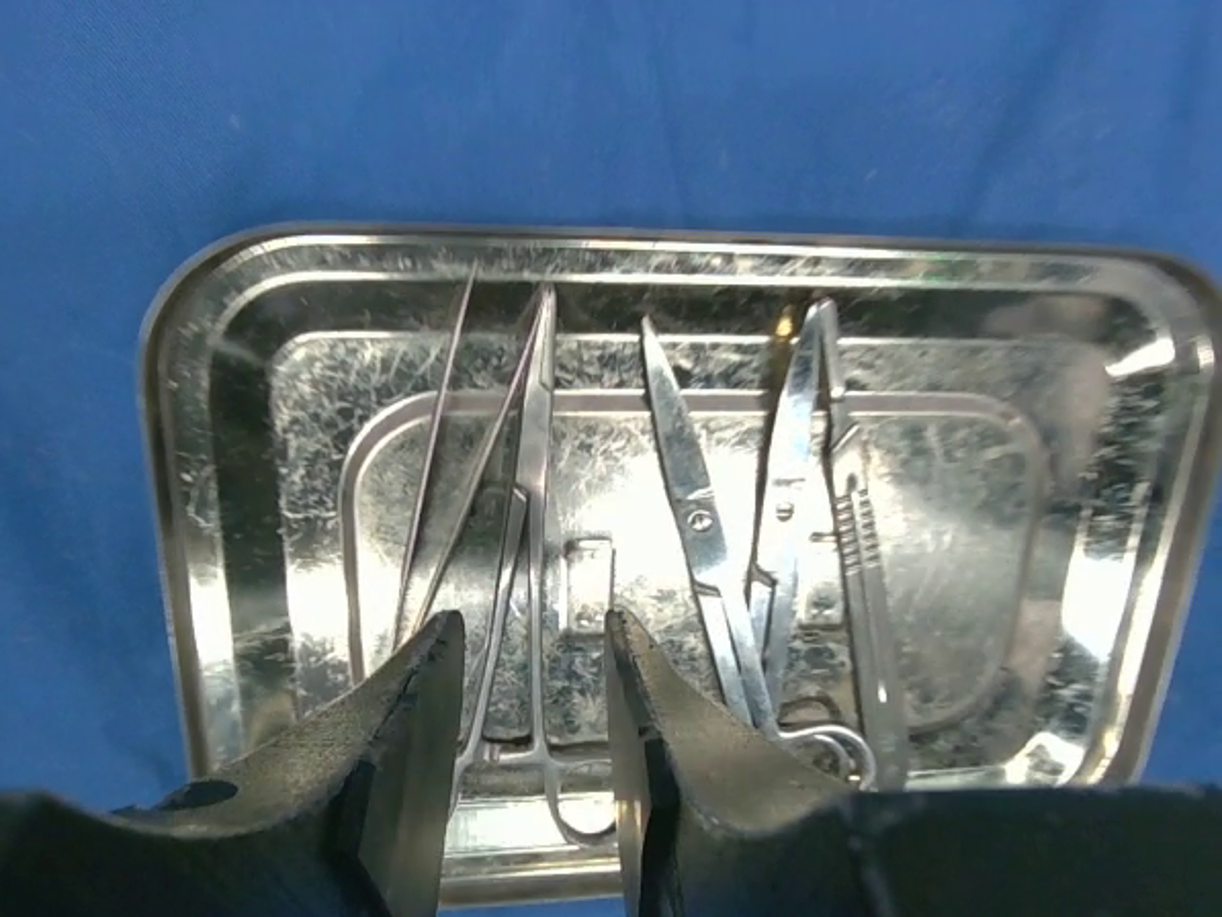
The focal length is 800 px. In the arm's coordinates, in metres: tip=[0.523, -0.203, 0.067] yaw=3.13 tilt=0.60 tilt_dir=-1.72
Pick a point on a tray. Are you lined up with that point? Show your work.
Tray: pixel (1032, 387)
Spot straight below the gripper: (526, 549)
Error right in the picture ≈ 0.122 m
Error up in the picture ≈ 0.037 m
Picture right, in the arm's axes = (cos(yaw), sin(yaw)) = (cos(3.13), sin(3.13)) = (-1.000, 0.012)
Picture up, in the arm's axes = (-sin(yaw), cos(yaw)) = (-0.012, -1.000)
Move = error right · picture right + error up · picture up = 0.122 · (-1.000, 0.012) + 0.037 · (-0.012, -1.000) = (-0.122, -0.036) m
Goal = tip + move = (0.523, -0.203) + (-0.122, -0.036) = (0.401, -0.239) m
Distance to move = √((-0.122)² + (-0.036)²) = 0.127 m
Lined up (within 0.02 m)? 0.127 ≥ 0.02, so no
